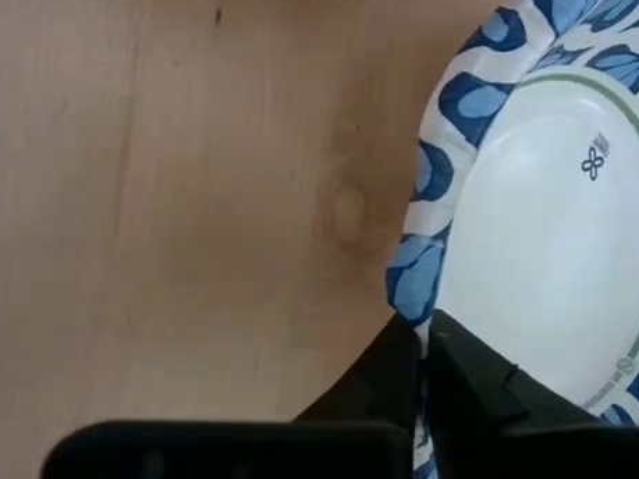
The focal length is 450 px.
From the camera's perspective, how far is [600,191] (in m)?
0.152

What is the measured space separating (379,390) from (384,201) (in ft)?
0.244

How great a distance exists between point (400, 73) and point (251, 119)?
4.4 cm

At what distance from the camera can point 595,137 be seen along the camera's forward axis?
146 millimetres

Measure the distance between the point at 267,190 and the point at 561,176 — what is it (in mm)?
100

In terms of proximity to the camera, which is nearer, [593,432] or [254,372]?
[593,432]

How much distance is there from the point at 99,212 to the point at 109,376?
0.038 meters

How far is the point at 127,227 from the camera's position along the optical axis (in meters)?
0.106

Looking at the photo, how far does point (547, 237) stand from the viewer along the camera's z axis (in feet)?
0.486

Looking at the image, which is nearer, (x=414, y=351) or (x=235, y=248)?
(x=414, y=351)

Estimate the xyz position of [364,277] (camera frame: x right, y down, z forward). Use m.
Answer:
(0.013, 0.011, 0.131)

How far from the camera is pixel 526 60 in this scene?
91mm

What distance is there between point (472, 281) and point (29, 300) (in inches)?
4.58

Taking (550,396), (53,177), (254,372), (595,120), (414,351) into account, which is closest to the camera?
(550,396)

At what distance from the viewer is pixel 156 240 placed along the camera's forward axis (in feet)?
0.357

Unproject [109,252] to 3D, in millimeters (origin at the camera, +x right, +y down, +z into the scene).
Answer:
(-46, 3, 105)

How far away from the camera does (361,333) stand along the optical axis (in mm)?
134

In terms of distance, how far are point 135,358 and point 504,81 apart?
104mm

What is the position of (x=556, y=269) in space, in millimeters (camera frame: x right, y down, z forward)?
(84, 11, 152)

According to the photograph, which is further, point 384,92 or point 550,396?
point 384,92

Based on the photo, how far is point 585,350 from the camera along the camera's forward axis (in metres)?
0.159

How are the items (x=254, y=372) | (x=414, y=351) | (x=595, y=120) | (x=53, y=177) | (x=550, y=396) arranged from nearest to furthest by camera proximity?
(x=550, y=396), (x=414, y=351), (x=53, y=177), (x=254, y=372), (x=595, y=120)

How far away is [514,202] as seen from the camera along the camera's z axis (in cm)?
14.1
